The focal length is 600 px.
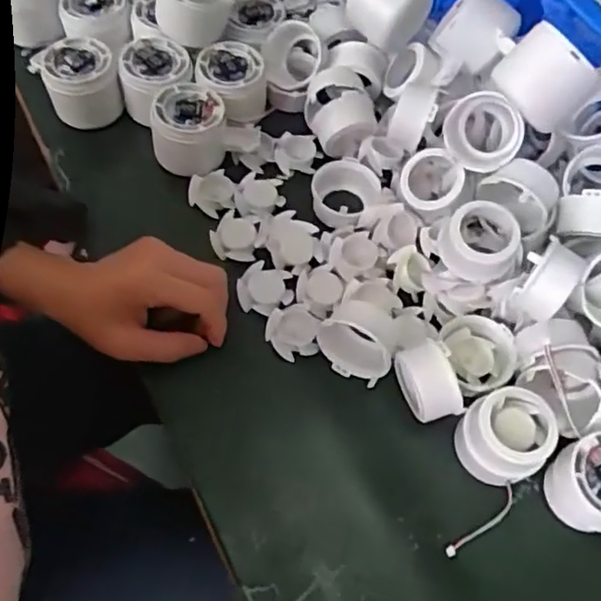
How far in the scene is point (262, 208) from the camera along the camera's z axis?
1.570 ft

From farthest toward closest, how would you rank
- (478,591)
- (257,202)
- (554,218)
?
(257,202) > (554,218) > (478,591)

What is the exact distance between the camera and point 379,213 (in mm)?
453

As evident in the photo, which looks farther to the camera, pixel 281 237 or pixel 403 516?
pixel 281 237

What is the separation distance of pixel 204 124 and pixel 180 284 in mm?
140

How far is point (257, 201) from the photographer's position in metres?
0.479

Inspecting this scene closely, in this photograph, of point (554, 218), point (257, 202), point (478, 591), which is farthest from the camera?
point (257, 202)

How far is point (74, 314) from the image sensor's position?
393 mm

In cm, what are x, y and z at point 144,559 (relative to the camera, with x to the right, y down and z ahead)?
(-13.9, 23.2, 54.0)

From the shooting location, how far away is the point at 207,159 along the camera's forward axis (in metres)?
0.474

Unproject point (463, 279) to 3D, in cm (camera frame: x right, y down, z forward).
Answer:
(11.5, -1.5, 42.3)

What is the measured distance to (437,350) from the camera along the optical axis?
38.2cm

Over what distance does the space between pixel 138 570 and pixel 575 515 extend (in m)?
0.369

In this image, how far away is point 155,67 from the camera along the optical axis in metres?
0.480

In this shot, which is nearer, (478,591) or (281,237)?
(478,591)

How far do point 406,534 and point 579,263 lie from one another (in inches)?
7.92

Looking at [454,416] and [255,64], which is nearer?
[454,416]

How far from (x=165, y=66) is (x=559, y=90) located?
294 mm

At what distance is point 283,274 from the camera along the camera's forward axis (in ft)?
1.465

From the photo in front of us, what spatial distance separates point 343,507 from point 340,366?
9.4cm

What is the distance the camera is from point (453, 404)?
39.0 centimetres

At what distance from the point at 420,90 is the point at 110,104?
0.828 feet

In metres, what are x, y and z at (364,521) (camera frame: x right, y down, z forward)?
(0.041, 0.140, 0.382)
